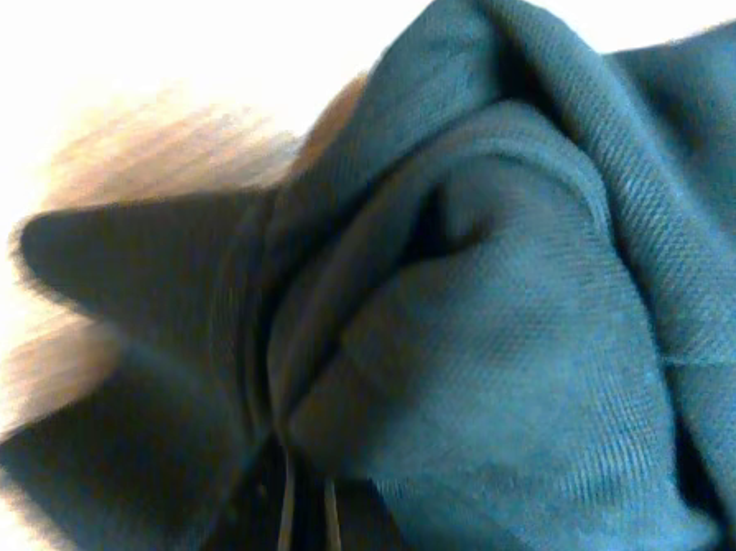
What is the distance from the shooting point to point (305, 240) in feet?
0.312

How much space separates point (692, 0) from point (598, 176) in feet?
0.264

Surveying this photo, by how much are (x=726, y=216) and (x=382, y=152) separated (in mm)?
79

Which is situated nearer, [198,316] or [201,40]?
[198,316]

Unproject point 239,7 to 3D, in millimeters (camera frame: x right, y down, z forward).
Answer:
(-32, -67, 130)

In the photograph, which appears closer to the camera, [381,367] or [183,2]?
[381,367]

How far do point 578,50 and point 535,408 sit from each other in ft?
0.197

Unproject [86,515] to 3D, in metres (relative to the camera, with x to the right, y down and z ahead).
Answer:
(-0.079, 0.068, 0.143)

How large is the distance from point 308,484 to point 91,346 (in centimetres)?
10.2

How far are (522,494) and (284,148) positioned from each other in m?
0.097

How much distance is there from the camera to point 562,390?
8.8 centimetres

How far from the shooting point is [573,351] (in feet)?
0.289

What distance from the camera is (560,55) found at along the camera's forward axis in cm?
9.2

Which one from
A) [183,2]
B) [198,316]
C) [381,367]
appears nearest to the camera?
[381,367]

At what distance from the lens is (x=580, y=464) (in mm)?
96

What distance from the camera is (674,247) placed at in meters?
0.097

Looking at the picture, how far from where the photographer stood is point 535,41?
9.2 cm

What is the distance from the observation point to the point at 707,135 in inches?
5.10

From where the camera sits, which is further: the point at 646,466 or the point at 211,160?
the point at 211,160

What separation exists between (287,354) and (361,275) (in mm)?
19

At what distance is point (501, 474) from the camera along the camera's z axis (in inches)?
3.69

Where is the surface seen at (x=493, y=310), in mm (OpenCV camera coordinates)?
(18, 5, 82)

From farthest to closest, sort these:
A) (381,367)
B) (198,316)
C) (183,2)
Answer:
(183,2), (198,316), (381,367)
